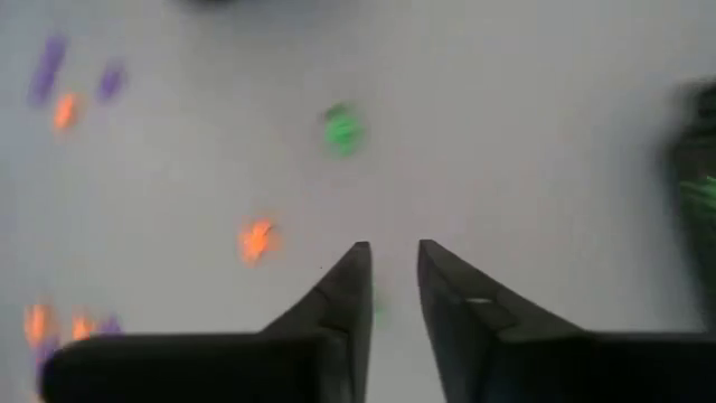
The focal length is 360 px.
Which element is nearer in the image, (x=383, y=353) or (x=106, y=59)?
(x=383, y=353)

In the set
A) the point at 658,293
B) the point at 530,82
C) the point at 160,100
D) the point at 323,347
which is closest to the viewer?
the point at 323,347

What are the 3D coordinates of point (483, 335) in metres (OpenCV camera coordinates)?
(0.023, 0.024, 0.066)

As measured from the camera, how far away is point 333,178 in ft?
0.798

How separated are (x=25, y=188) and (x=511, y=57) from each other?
0.394 metres

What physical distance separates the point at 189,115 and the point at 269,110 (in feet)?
0.218

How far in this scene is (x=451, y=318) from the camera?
0.081 metres

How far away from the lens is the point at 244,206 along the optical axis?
0.834 feet

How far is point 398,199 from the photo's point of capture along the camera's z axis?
9.11 inches

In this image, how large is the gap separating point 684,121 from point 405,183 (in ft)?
0.515

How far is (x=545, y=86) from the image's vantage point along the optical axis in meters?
0.221

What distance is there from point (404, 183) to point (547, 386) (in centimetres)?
18.8

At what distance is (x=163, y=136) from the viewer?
0.920ft

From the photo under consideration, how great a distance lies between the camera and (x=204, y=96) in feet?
0.912

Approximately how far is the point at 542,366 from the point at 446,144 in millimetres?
193

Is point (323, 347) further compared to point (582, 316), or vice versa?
point (582, 316)

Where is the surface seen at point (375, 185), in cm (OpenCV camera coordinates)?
(1.2, -1.0, 23.6)

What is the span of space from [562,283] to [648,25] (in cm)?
15.9

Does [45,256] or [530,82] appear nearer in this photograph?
[530,82]

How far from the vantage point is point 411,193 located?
230 millimetres

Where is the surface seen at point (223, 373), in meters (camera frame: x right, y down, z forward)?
(-0.013, 0.017, 0.036)

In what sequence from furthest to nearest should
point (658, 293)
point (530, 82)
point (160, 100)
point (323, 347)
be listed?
1. point (160, 100)
2. point (530, 82)
3. point (658, 293)
4. point (323, 347)

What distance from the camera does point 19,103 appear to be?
1.067 ft
